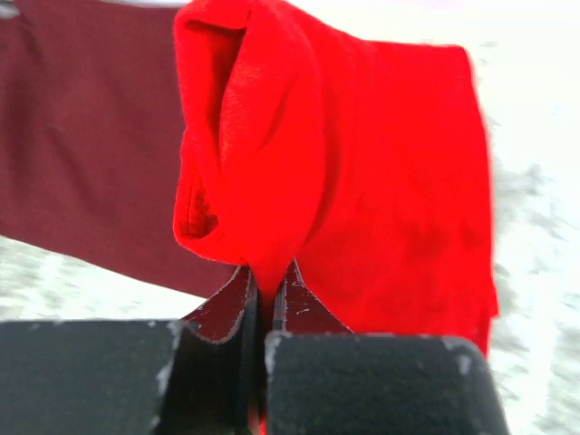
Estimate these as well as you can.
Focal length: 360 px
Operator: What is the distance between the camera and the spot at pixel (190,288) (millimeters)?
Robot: 284
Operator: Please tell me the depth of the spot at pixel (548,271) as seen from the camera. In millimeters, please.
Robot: 249
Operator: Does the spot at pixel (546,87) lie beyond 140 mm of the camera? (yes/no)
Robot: yes
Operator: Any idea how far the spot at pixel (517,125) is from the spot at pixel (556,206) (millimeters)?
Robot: 63
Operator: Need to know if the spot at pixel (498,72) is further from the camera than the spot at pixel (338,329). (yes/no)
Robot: yes
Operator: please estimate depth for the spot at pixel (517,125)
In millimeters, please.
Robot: 247
